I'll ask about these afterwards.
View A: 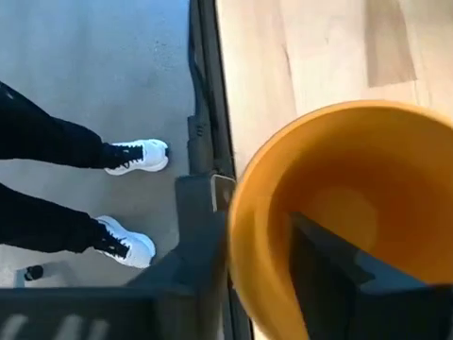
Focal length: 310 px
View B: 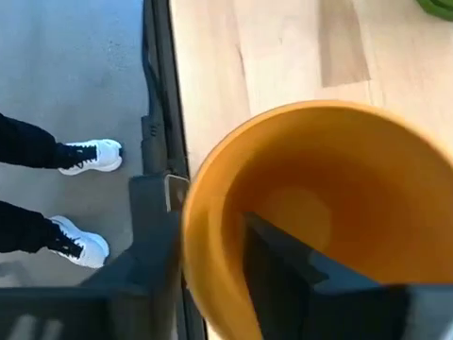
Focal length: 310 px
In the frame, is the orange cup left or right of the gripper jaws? right
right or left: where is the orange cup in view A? right
